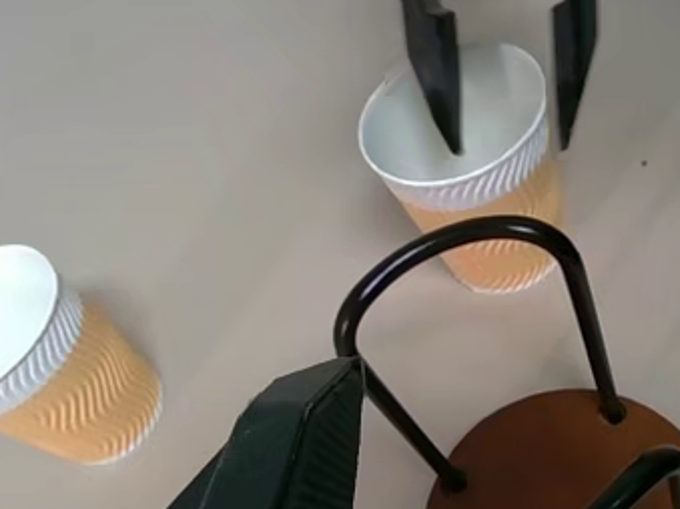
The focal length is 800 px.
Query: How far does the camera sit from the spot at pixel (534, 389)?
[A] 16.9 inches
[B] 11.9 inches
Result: [B]
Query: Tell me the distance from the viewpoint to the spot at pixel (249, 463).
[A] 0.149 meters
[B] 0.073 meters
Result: [B]
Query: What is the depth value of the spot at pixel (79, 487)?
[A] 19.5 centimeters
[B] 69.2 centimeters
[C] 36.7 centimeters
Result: [C]
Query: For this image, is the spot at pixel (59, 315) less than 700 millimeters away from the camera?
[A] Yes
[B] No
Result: [A]
